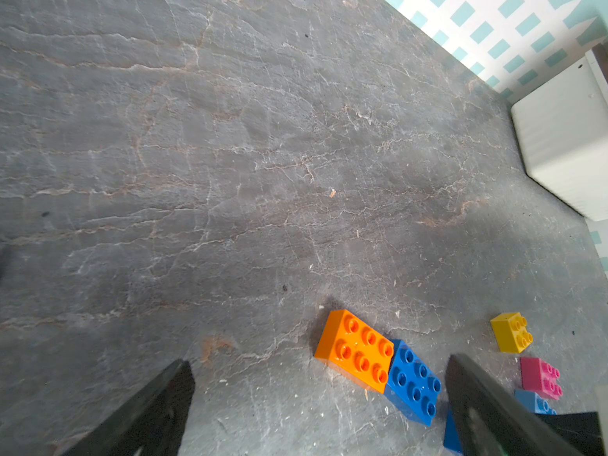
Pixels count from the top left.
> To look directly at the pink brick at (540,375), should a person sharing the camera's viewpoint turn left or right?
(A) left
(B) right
B
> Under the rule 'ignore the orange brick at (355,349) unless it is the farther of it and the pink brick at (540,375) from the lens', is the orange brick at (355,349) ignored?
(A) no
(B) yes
B
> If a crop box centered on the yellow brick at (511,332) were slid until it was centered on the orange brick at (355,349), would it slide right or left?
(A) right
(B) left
B
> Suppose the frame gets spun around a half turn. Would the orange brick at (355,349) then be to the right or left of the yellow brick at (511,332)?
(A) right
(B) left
A
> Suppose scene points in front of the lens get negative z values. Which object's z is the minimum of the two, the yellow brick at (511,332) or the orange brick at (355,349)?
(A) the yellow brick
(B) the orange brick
A
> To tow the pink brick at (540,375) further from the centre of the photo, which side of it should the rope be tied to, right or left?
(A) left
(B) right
B
